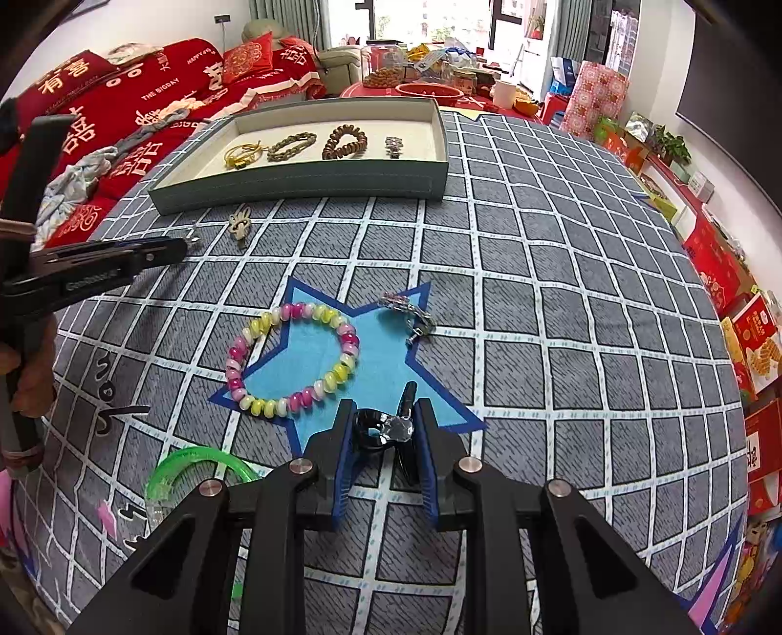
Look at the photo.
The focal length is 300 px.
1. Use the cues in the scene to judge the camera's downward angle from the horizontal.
56°
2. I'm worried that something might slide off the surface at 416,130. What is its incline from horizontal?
1°
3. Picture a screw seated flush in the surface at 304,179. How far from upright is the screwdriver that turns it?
87°
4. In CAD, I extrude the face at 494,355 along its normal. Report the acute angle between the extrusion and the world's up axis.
0°
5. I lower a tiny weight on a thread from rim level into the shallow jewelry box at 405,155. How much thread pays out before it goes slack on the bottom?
3.0 cm
